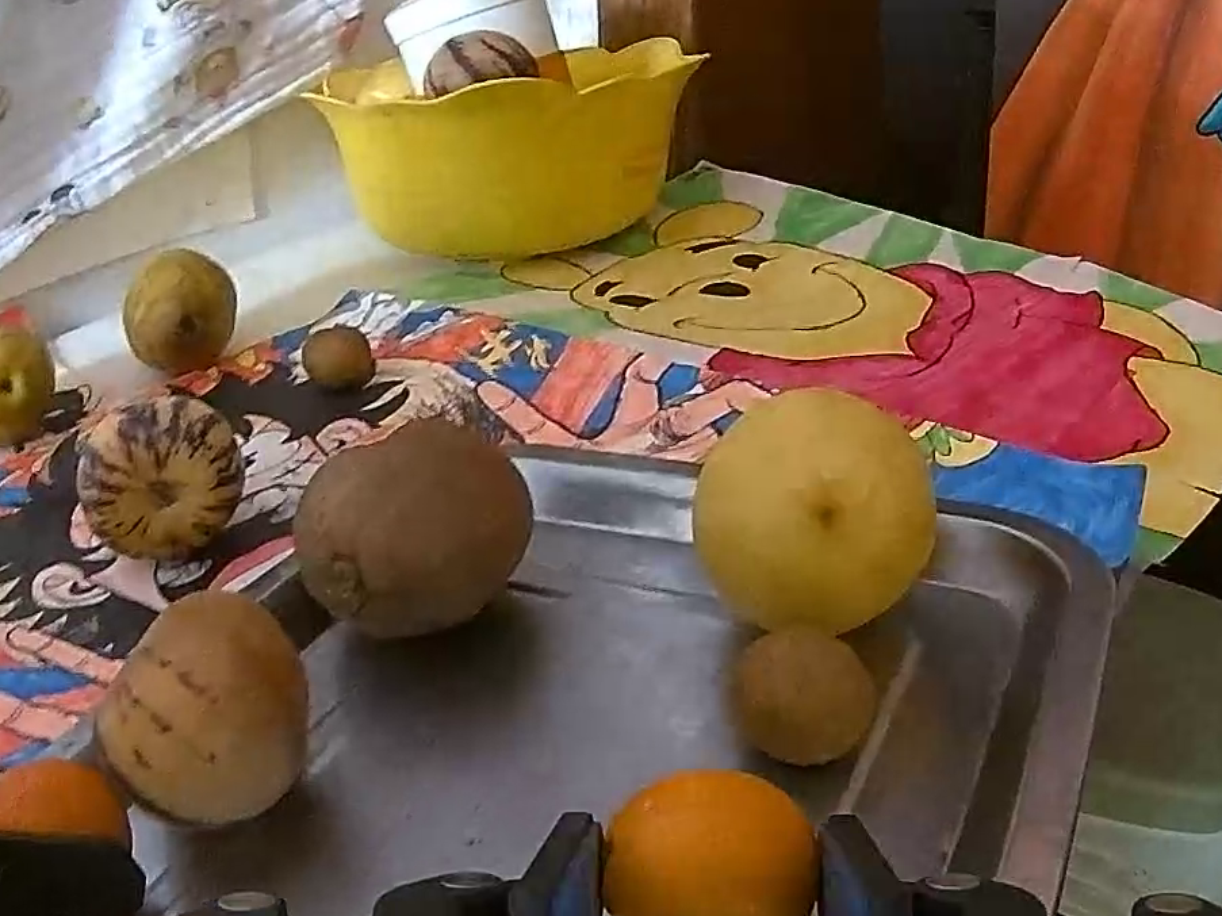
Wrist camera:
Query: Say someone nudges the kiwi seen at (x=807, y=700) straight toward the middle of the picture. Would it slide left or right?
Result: Left
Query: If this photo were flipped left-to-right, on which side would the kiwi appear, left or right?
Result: Left
